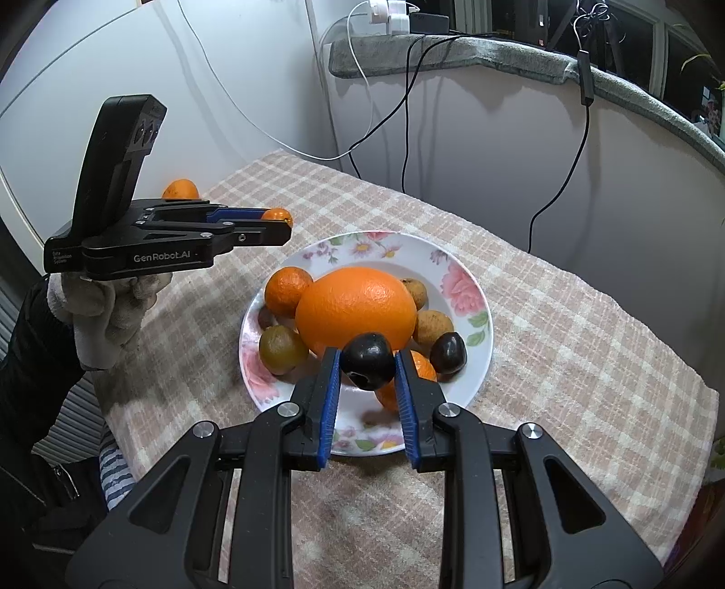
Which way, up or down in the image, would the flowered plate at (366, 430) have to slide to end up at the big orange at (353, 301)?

up

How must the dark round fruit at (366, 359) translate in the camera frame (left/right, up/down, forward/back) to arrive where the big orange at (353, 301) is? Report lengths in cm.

0.7 centimeters to the left / 2.1 centimeters up / 4.7 centimeters forward

